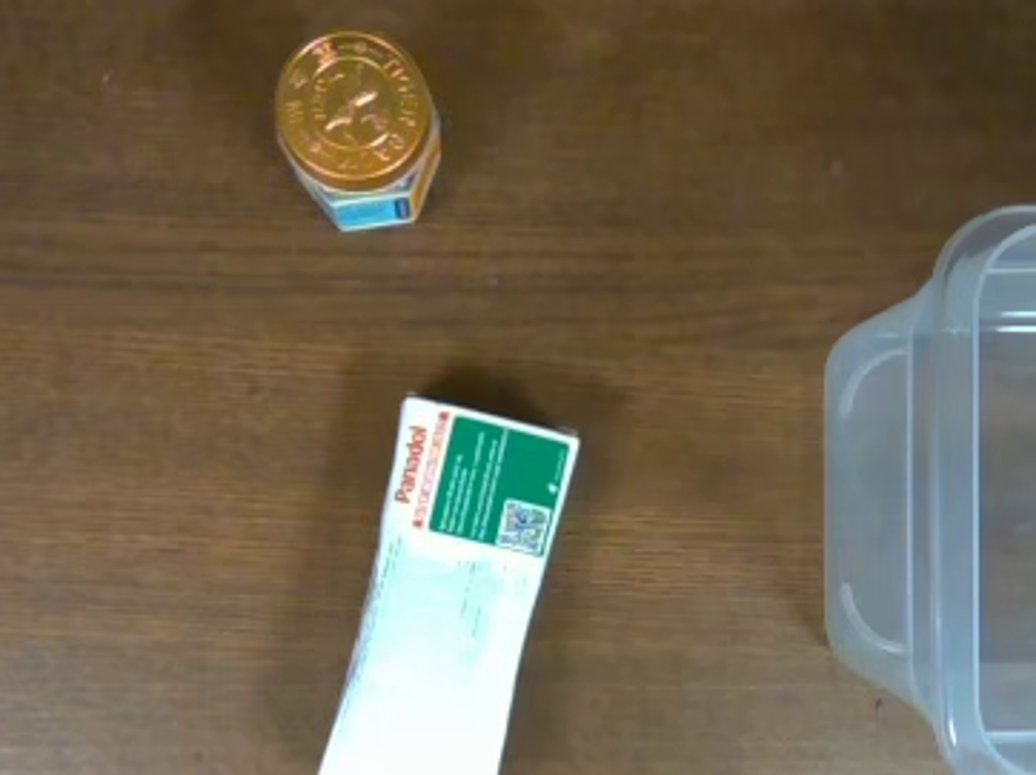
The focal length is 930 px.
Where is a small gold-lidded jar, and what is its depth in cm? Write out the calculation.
Position in the image: (356, 110)
Edge pixels: (294, 165), (429, 97)
Span in the image = √((429 - 294)² + (165 - 97)²) = 151 px
Real span ≈ 3.9 cm
Depth = focal length · real span / span in the image = 930 · 3.9 / 151 = 24.0 cm
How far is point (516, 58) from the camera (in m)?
0.292
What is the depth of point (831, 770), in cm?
30.3
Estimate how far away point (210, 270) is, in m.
0.285
